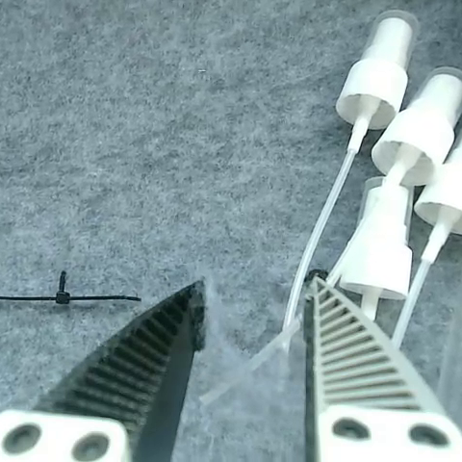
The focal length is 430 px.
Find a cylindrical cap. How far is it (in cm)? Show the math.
Pixel: (396, 28)
Opposite edges: (372, 31), (413, 43)
Size in the image = √((413 − 372)² + (43 − 31)²) = 43 px
Physical size ≈ 1.6 cm
Depth = focal length × physical size ÷ size in the image = 430 × 1.6 ÷ 43 = 16.0 cm
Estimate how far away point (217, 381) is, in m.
0.17
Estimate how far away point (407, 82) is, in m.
0.18
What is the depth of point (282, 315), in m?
0.17
